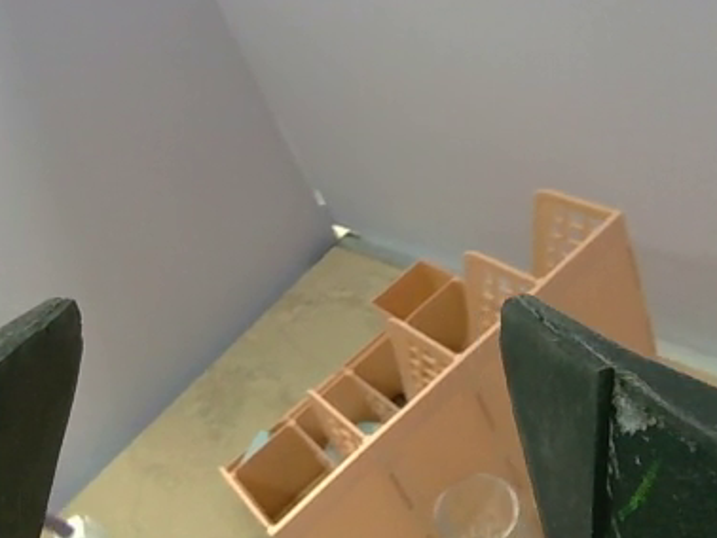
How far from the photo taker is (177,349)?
3.409 feet

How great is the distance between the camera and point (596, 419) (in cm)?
10.7

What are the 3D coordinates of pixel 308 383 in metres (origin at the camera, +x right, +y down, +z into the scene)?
(-0.065, 0.143, 0.941)

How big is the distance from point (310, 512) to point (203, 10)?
27.88 inches

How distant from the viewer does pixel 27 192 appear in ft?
2.798

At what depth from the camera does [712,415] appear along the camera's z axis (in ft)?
0.296

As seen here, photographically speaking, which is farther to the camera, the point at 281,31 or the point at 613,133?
the point at 281,31

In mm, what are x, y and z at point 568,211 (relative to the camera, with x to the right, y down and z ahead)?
(160, -45, 586)

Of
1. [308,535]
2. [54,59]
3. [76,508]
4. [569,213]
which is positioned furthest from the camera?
[76,508]

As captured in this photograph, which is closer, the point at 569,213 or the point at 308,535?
the point at 308,535

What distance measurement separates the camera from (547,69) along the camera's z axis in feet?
2.162

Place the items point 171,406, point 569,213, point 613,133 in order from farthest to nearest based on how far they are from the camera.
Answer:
point 171,406
point 613,133
point 569,213

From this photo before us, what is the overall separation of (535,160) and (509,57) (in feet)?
0.387

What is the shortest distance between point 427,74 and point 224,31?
34.3 centimetres

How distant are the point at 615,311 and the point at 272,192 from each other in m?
0.622

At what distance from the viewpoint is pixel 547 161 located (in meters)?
0.745

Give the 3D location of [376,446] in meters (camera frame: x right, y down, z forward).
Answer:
(0.010, 0.111, 0.477)

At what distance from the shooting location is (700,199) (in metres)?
0.649

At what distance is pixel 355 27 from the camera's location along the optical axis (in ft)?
2.617

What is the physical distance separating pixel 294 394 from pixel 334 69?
15.85 inches

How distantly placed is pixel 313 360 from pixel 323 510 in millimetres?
502

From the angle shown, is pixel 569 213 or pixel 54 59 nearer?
pixel 569 213

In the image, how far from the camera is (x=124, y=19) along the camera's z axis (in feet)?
2.883
